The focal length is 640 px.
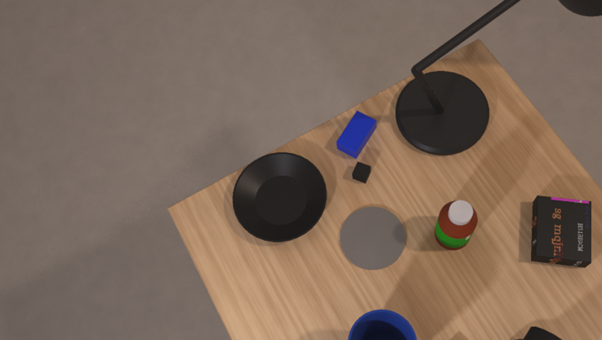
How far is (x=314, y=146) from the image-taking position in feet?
3.251

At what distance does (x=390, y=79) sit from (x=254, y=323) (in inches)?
52.14

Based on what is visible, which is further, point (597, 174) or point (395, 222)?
point (597, 174)

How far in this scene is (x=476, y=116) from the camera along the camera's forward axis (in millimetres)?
960

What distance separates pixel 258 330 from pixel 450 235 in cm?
29.6

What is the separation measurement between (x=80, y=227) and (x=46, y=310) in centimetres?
26.6

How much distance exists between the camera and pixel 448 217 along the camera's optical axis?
32.91 inches

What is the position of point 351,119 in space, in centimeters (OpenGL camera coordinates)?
(7.7, 7.7, -96.9)

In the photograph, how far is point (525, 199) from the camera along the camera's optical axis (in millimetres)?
924

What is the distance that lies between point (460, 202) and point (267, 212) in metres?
0.287

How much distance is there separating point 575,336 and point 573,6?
435mm

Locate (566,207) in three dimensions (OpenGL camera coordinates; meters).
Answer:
(0.367, -0.051, -0.883)

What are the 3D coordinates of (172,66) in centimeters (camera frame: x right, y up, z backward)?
(-43.7, 35.5, -218.1)

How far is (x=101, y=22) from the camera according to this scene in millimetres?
2283

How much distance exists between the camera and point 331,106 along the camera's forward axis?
205.8 cm

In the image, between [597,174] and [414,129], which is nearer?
[414,129]

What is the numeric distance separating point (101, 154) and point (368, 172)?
1.365m

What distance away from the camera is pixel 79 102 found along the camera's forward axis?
2168mm

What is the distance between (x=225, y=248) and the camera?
94.6 centimetres

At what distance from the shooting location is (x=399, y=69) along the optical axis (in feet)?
6.824
